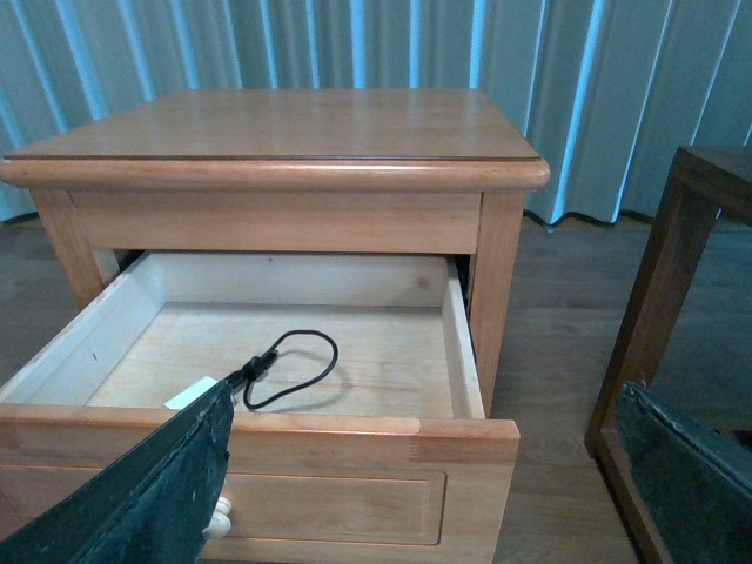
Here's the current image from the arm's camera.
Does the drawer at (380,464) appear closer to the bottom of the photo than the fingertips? Yes.
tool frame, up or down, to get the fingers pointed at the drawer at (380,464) Down.
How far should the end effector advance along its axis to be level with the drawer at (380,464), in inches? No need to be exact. 4 inches.
